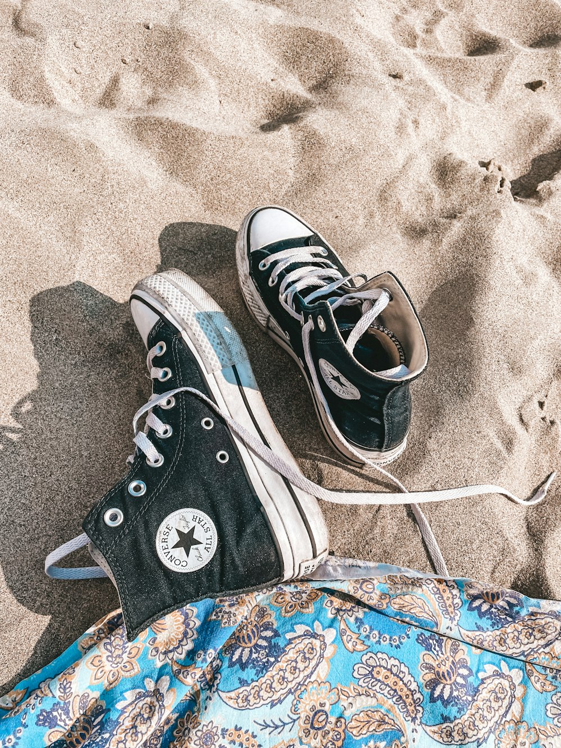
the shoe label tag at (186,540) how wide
about 5.0 cm

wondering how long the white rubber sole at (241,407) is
about 27.6 cm

